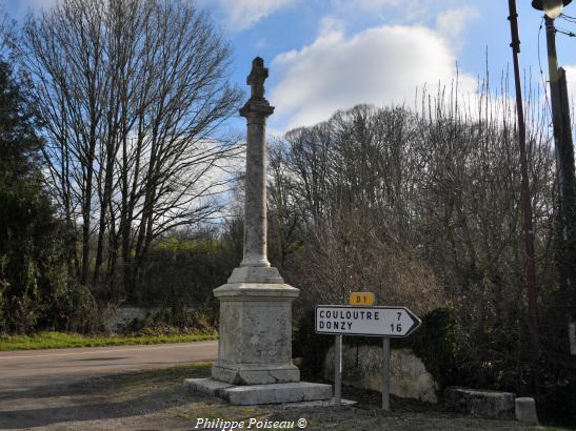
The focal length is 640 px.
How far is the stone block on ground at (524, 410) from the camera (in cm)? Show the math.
Opposite edges: (526, 397), (526, 423)
Real span ~ 31.8 cm
Span in pixels = 423 - 397 = 26 px
Distance from the camera = focal length * real span / span in pixels = 640 * 31.8 / 26 = 782.8 cm
